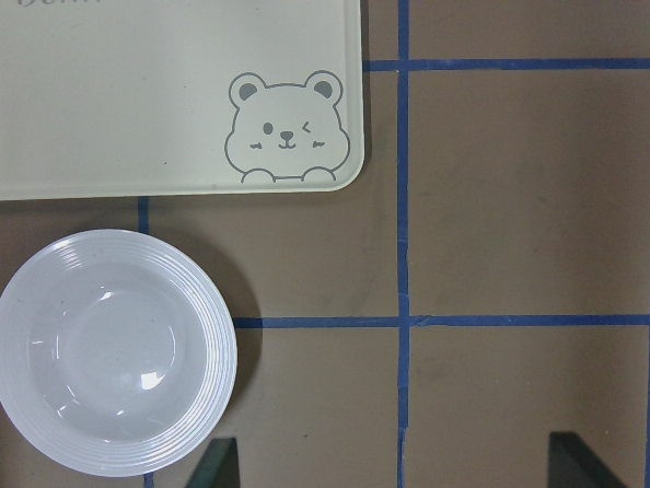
> With a reach of 8 inches from the fingertips, would the gripper be unable to touch the cream tray at pixel (x=132, y=109) without moving the arm? Write 1 for yes and 0 for no.
1
> Would the fingertips overshoot the empty white round plate at pixel (x=115, y=367) if the gripper advanced 30 inches? Write 1 for yes and 0 for no.
1
> In the camera image, which side of the empty white round plate at pixel (x=115, y=367) is the hand on: right or left?
right
> Answer up or down. In the frame, which way is the empty white round plate at pixel (x=115, y=367) from the cream tray at pixel (x=132, y=109)?
down
